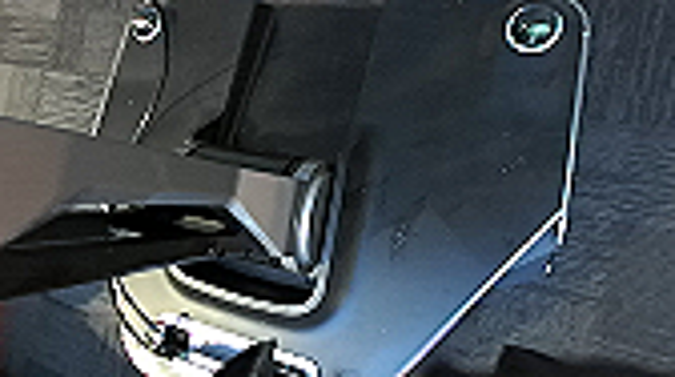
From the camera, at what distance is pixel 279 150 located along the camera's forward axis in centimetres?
48.2

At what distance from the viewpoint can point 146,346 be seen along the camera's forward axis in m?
0.463

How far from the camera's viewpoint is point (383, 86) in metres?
0.428

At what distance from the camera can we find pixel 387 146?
413 millimetres

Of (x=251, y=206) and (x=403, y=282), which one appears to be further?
(x=403, y=282)

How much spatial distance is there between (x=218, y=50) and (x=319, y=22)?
153 millimetres

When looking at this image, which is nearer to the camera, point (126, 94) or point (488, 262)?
point (488, 262)

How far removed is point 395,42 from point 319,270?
29.3cm

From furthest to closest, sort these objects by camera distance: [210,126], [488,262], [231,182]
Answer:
[210,126] > [488,262] > [231,182]

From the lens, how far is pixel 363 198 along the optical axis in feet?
1.344

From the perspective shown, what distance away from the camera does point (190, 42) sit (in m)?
0.528

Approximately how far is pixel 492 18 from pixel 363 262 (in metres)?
0.320

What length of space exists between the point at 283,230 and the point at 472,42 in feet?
1.010

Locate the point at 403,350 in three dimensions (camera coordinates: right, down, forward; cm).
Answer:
(8.0, 16.9, 37.1)

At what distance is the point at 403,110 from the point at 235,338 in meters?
0.342

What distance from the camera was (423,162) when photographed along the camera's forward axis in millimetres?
398

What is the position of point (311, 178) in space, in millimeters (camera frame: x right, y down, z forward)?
(-16, -13, 352)

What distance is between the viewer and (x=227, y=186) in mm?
253

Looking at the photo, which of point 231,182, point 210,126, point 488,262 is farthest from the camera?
point 210,126

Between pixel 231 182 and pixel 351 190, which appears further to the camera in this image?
pixel 351 190

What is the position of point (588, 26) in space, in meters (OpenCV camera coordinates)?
(0.279, -0.178, 0.373)

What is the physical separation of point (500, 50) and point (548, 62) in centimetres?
5.1

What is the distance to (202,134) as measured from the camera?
1.584 feet
